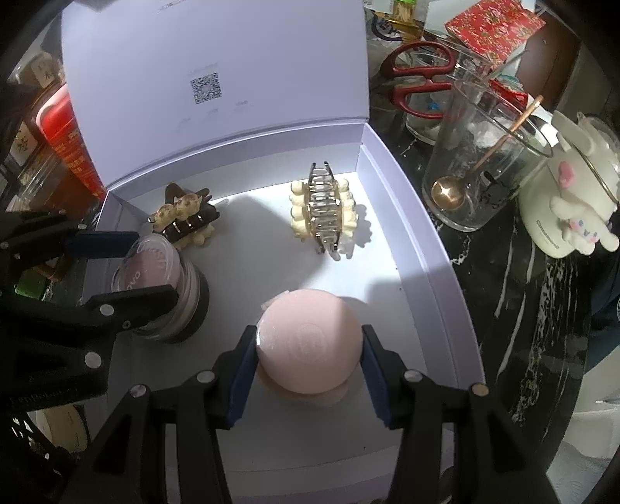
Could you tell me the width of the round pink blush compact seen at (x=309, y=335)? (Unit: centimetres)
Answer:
~4.9 cm.
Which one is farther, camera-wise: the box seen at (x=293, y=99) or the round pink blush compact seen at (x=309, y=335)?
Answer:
The box.
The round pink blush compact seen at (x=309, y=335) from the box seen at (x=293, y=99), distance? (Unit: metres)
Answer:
~0.150 m.
